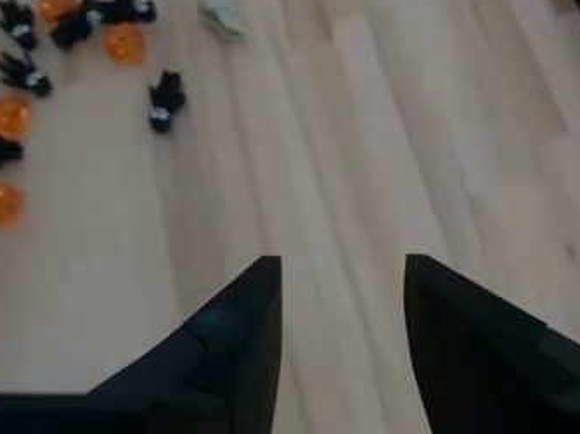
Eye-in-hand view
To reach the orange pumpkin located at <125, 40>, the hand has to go left.
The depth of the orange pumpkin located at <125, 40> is 33 cm.
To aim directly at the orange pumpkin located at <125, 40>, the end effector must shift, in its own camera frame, up.
